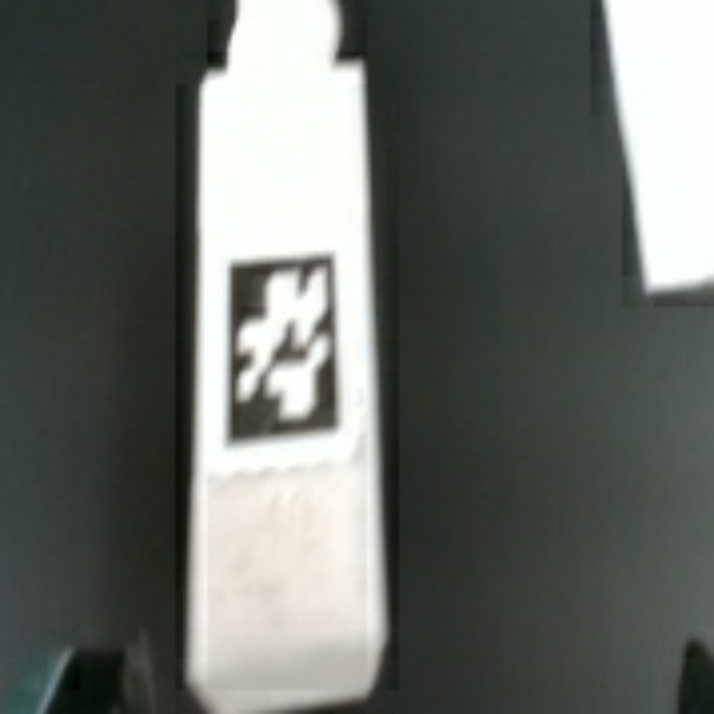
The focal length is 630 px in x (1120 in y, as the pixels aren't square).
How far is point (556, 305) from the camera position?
0.149m

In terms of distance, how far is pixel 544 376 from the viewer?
145mm

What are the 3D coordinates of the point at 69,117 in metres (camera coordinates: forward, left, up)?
(0.157, 0.070, 0.033)

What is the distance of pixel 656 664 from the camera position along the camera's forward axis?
5.16 inches

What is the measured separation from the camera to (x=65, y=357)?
0.143 m

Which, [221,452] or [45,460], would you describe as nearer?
[221,452]

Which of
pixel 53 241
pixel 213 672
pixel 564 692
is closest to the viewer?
pixel 213 672

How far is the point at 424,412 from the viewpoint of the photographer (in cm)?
14.2

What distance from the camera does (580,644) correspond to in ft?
0.432

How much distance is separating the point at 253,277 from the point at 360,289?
20 mm

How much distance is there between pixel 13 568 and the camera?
5.22 inches

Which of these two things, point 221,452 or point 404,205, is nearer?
point 221,452

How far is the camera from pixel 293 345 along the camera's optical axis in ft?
0.371

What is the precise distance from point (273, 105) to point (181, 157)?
41 millimetres

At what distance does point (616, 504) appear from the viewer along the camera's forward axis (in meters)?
0.138

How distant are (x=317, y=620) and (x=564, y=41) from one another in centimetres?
11.3

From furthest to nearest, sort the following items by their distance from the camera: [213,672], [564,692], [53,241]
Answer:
[53,241]
[564,692]
[213,672]

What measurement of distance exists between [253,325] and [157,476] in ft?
0.127

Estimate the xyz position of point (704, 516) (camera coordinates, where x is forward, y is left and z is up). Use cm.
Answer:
(13.8, -7.7, -2.0)

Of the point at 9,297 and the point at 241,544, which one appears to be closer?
the point at 241,544

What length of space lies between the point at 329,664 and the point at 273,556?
0.014 metres

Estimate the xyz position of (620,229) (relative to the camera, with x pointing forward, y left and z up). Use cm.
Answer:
(15.4, -6.5, 1.8)

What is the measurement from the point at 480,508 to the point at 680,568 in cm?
4.4
